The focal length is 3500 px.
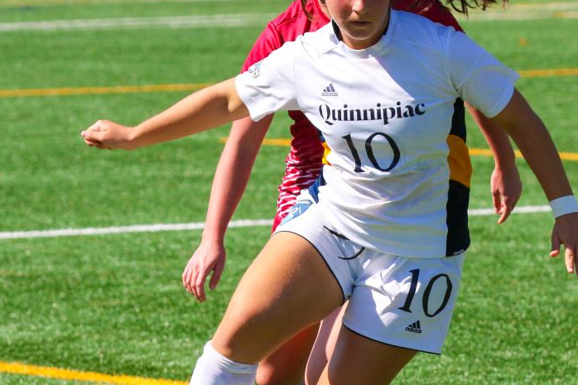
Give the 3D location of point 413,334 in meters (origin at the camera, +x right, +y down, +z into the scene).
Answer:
(0.32, 0.36, 8.88)

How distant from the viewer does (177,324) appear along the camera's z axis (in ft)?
49.5

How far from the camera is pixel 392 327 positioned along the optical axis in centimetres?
884

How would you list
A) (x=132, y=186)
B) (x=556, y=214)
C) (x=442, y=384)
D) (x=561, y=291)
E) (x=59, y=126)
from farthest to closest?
(x=59, y=126)
(x=132, y=186)
(x=561, y=291)
(x=442, y=384)
(x=556, y=214)

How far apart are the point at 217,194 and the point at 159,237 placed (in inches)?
376

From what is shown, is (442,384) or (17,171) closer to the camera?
(442,384)

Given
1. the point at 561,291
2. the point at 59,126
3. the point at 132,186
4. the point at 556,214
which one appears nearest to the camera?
the point at 556,214

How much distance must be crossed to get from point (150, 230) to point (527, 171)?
4.83 meters

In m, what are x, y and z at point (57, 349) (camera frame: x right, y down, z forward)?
(-0.94, 0.64, 14.14)

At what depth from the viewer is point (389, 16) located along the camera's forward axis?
8.92 m

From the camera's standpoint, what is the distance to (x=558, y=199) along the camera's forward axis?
8892mm

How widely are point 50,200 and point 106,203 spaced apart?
429 mm

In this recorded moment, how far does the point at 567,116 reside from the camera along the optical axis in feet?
93.9

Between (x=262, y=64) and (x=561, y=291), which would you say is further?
(x=561, y=291)

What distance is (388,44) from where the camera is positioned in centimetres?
876

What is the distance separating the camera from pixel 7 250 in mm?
18284

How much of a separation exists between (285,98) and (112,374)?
4.50 m

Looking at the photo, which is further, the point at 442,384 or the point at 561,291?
the point at 561,291

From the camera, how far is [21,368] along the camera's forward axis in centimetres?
1359

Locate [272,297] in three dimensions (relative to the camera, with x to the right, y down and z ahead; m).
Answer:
(-0.04, 0.27, 8.83)

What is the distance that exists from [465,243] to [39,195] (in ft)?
41.6

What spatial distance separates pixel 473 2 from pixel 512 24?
38.4 metres

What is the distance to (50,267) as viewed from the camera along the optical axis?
686 inches
